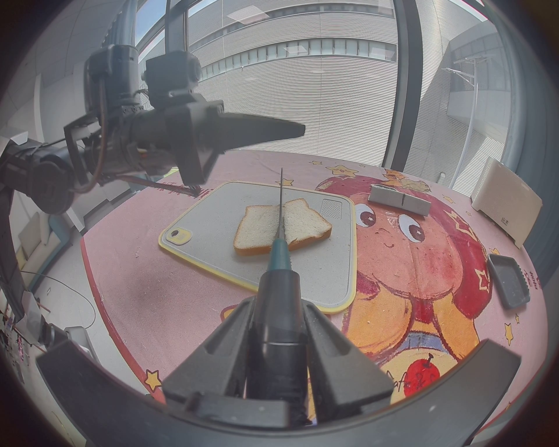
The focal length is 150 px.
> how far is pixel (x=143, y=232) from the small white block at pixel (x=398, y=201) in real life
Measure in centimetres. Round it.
44 centimetres.
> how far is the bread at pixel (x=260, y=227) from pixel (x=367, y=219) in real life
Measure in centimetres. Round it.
16 centimetres.
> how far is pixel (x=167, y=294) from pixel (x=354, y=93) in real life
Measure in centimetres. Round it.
99 centimetres.
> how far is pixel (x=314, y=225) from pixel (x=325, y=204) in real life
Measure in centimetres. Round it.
7 centimetres.
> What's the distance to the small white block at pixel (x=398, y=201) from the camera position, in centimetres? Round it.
22 centimetres.
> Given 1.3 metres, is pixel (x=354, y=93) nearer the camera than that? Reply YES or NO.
YES.
